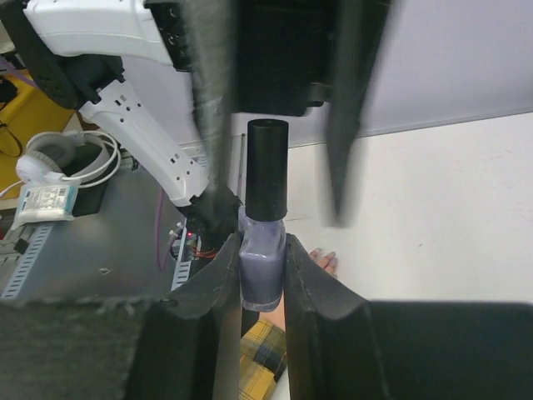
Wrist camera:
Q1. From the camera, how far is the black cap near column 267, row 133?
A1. Around 0.105 metres.

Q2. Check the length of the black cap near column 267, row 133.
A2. 0.035 metres.

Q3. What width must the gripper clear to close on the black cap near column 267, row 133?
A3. I'd say 0.014 metres.

